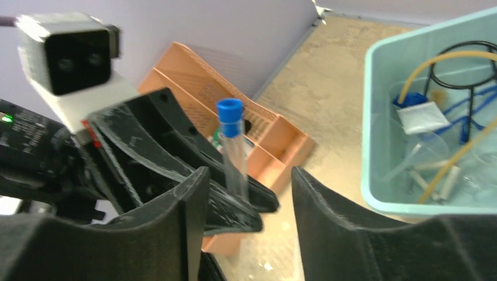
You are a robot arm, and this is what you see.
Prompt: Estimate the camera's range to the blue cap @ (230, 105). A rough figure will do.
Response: 0.13 meters.

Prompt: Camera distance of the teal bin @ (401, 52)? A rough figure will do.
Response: 0.42 meters.

